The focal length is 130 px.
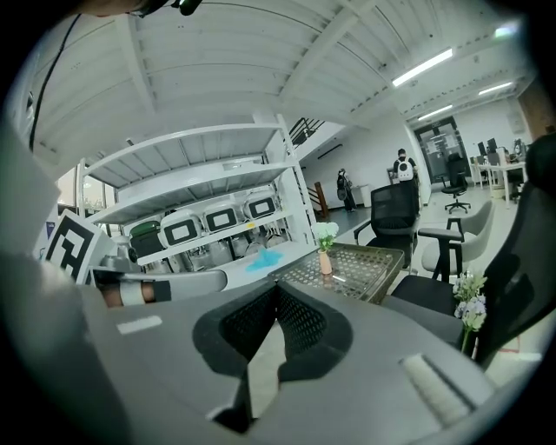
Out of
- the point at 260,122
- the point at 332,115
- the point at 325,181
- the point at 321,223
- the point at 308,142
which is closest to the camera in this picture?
the point at 321,223

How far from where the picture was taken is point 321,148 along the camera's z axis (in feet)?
15.499

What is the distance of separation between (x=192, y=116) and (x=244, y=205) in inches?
61.59

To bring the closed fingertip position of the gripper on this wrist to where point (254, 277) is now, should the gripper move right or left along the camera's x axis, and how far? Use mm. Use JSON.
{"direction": "left", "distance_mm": 174}

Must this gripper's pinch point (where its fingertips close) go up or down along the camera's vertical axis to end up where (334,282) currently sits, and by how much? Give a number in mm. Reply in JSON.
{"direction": "down", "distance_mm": 269}

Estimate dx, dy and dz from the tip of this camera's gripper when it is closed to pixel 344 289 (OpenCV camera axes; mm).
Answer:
(300, 269, 408)

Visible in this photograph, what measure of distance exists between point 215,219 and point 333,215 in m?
3.884

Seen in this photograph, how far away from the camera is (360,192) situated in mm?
3873

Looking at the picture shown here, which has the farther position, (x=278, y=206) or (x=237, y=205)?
(x=278, y=206)

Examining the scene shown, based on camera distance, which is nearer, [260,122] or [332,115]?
[260,122]

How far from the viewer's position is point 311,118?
2.266m

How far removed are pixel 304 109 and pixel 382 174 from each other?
3083 millimetres

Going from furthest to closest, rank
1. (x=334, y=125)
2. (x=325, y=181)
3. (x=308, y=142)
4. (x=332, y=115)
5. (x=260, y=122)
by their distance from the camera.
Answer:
(x=325, y=181) → (x=308, y=142) → (x=334, y=125) → (x=332, y=115) → (x=260, y=122)

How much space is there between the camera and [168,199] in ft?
3.253

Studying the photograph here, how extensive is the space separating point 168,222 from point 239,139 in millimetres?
1023

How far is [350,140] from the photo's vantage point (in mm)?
3761

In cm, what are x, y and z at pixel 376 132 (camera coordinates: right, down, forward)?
(295.8, -260.7, 303.5)

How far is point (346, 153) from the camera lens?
13.241 feet

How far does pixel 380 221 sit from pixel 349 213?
9.256ft

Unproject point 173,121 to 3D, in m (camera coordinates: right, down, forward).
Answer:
(-1.459, -1.337, 1.267)

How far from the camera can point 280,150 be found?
164.0 cm

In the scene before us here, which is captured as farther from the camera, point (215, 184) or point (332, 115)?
point (332, 115)

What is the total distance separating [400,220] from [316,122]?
428.6 centimetres

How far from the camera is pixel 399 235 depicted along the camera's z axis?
1070 millimetres

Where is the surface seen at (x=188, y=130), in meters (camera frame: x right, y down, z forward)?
(-0.715, -0.694, 0.808)

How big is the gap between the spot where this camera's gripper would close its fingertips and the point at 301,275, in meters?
0.738

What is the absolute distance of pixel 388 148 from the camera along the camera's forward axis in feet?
9.584
